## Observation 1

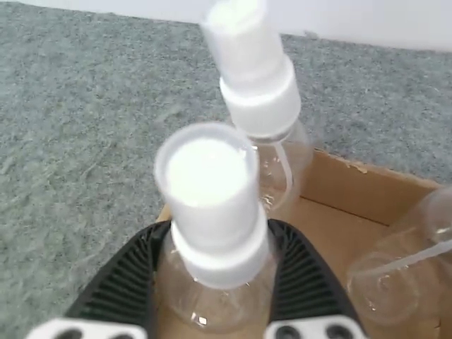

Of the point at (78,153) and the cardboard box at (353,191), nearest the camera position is the cardboard box at (353,191).
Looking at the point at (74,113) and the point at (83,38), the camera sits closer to the point at (74,113).
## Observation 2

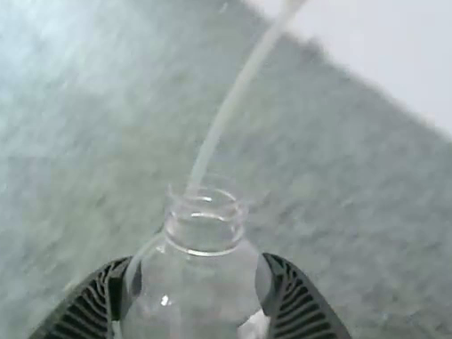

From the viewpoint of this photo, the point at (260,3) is 24.8 in away.
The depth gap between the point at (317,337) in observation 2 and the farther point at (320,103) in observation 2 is 15.9 in.
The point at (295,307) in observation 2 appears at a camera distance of 3.9 in.
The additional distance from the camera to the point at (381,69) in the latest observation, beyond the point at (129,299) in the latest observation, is 17.8 in.
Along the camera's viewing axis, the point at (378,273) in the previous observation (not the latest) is 8.6 in out.
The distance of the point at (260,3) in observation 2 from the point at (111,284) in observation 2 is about 23.8 in.
